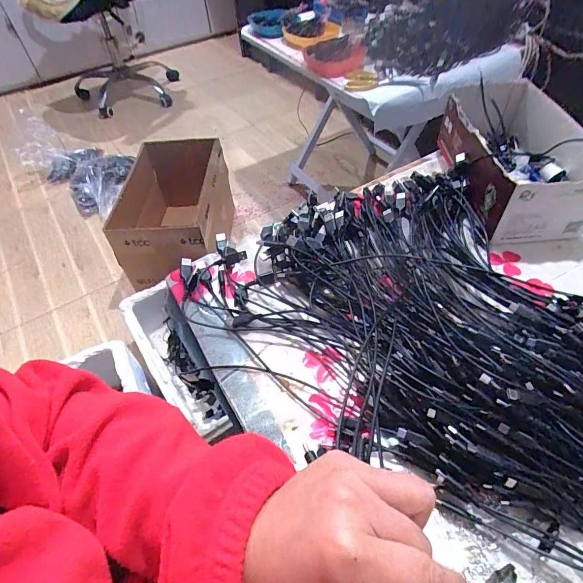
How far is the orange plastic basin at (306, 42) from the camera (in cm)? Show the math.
Opposite edges: (282, 38), (340, 31)
Actual size ≈ 15.2 cm
Size in the image = √((340 − 282)² + (38 − 31)²) = 58 px
Focal length ≈ 380 px
Distance from the camera = focal length × actual size ÷ size in the image = 380 × 15.2 ÷ 58 = 99.6 cm
